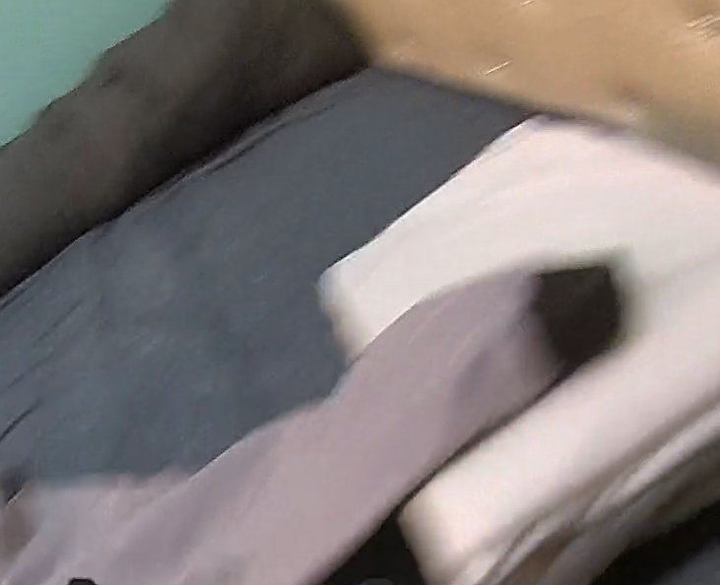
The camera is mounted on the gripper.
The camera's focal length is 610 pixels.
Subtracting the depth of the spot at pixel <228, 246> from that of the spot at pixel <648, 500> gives -44.7 centimeters.
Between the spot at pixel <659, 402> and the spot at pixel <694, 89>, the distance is 33.3 centimeters.
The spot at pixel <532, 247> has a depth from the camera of 32.1 centimeters.
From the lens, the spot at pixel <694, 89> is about 39.6 centimeters away.
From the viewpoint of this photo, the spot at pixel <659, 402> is 18.0 centimeters away.
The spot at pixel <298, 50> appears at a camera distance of 80.5 centimeters.
